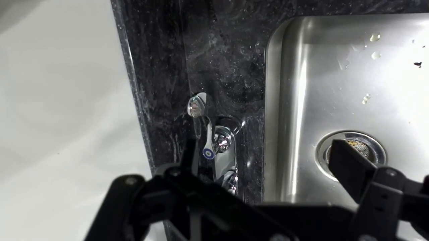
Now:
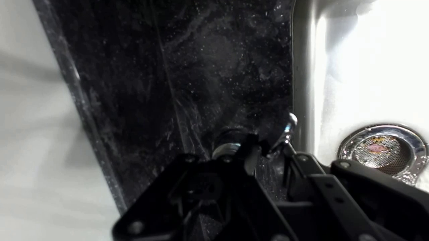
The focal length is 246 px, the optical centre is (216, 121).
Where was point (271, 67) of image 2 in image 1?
[252, 80]
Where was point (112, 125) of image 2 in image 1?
[149, 104]
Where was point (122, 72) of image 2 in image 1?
[158, 74]
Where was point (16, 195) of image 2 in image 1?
[102, 131]
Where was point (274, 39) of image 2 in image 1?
[254, 63]
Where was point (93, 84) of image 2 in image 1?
[142, 81]
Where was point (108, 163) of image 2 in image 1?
[144, 125]
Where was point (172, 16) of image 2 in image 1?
[194, 39]
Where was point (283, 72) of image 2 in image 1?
[259, 85]
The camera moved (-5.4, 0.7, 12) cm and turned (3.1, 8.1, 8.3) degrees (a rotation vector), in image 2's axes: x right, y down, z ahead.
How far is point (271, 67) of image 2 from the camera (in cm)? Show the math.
In image 1: (252, 80)
Lens distortion: small
With the camera's turn undone = (252, 80) rotated by (-3.1, -8.1, -8.3) degrees = (212, 92)
Parallax in x = 212 - 271 = -59 px
Pixels from centre = 212 - 216 = -4 px
Depth = (focal length × move right - pixels from centre × move ahead) / parallax = (246 × (-5.4) - (-4) × 12) / (-59) = (-1328.4 - (-48)) / (-59) = -1280.4 / (-59) = 21.7 cm
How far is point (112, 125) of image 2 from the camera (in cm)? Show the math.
In image 1: (149, 104)
Lens distortion: small
With the camera's turn undone = (149, 104) rotated by (-3.1, -8.1, -8.3) degrees = (109, 130)
Parallax in y = 130 - 125 = 5 px, too small to triangulate
Depth by eye ≈ 17.1 cm
